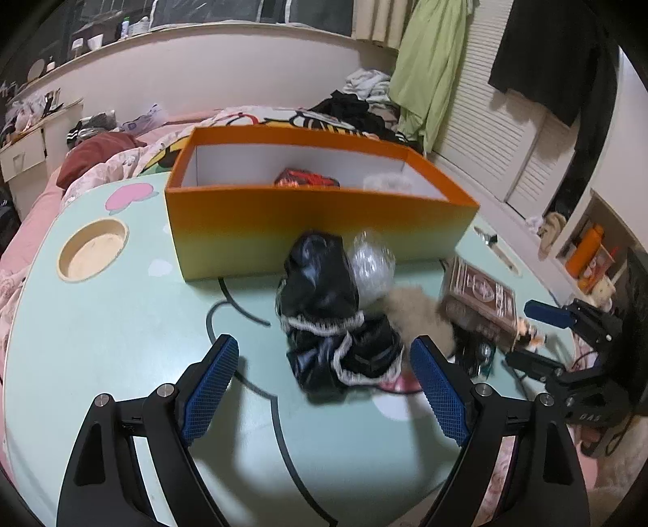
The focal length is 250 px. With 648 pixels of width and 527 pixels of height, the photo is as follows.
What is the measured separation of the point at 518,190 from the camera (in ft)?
2.417

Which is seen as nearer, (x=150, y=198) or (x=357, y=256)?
(x=357, y=256)

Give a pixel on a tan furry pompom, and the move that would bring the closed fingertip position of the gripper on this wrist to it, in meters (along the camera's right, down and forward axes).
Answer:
(417, 312), offset (0.057, -0.013, 0.010)

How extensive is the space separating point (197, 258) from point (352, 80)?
4.788ft

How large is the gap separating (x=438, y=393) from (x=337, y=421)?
0.058 metres

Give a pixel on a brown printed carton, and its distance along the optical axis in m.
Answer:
(480, 296), 0.133 m

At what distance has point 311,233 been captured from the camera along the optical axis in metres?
0.134

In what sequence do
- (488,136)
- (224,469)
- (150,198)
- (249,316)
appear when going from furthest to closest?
(488,136) → (150,198) → (249,316) → (224,469)

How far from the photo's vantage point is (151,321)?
0.410 ft

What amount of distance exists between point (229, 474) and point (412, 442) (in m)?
0.096

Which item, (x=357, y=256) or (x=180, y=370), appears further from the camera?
(x=357, y=256)

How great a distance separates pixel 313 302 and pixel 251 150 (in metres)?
0.180

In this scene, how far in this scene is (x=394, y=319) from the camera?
139 mm

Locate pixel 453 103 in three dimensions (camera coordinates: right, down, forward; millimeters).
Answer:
(625, -815, 861)

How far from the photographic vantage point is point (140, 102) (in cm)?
84.9

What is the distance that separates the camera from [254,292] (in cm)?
15.9

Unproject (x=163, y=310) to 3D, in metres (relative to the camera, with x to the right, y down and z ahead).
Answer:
(-0.098, 0.021, 0.132)

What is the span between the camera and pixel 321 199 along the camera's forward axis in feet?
0.432

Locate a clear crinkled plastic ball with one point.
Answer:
(373, 264)

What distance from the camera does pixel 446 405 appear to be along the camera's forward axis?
73 mm
